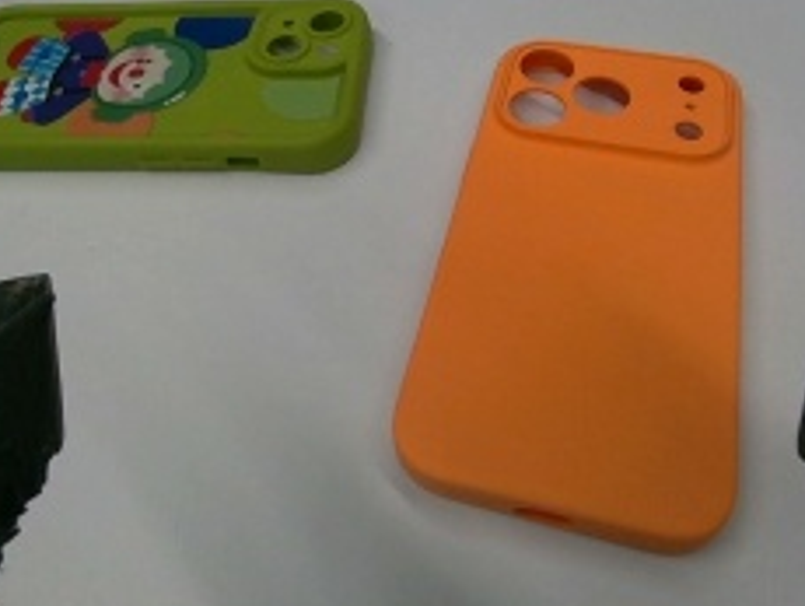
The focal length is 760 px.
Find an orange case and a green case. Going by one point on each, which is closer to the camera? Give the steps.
Orange case: pixel (568, 411), depth ≈ 17.4 cm
Green case: pixel (134, 85), depth ≈ 25.9 cm
Compare the depths: 17.4 < 25.9
Closer to the camera: orange case
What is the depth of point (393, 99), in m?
0.258
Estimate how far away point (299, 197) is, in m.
0.236
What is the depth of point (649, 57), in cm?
24.0
